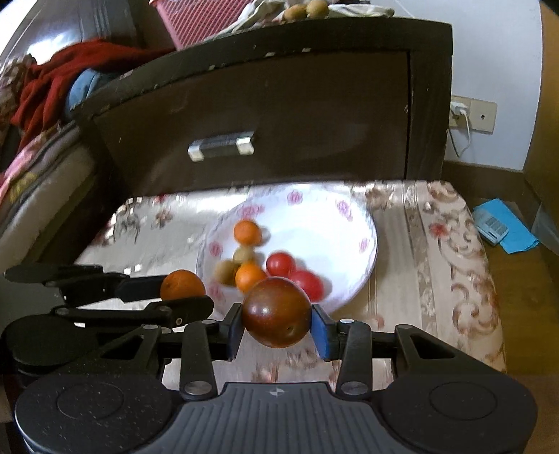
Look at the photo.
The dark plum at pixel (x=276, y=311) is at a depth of 123mm.
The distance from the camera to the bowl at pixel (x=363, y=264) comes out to 225mm.
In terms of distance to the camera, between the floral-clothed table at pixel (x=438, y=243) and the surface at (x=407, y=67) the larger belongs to the floral-clothed table at pixel (x=438, y=243).
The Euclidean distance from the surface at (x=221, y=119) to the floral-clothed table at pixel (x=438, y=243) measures 290mm.
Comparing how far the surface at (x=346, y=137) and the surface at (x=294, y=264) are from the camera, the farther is the surface at (x=346, y=137).
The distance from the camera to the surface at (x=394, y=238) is 269mm.
